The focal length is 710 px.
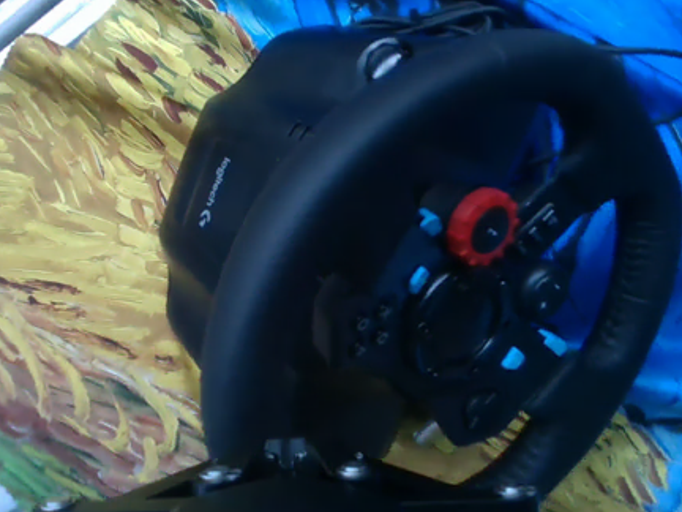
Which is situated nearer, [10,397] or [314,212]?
[314,212]

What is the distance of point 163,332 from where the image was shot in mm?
557

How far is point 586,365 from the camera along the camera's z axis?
0.415 metres

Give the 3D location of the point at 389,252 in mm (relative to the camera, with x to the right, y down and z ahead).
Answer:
(22, -2, 328)

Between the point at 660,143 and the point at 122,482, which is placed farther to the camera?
the point at 122,482

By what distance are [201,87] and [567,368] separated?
12.60 inches

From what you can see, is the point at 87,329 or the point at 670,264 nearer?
the point at 670,264

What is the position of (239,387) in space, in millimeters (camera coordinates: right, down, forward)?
(-38, 49, 265)

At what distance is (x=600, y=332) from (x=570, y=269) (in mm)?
87

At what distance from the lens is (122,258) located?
1.825 ft

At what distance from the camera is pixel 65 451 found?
580 millimetres

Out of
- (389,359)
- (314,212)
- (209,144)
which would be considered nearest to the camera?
(314,212)

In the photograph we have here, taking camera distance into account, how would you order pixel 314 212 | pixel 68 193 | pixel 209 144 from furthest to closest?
pixel 68 193 → pixel 209 144 → pixel 314 212

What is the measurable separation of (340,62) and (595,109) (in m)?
0.149

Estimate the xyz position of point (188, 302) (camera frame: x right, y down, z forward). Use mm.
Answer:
(-100, 31, 463)

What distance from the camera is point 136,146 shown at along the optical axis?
0.540m

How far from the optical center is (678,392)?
0.481 metres

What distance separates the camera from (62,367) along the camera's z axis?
1.881 ft

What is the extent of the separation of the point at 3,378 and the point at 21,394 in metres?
0.020

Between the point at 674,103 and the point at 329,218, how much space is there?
32.2cm

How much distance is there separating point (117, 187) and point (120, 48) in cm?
10.5

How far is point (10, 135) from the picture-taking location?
0.555 meters

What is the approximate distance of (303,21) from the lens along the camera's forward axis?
512 millimetres
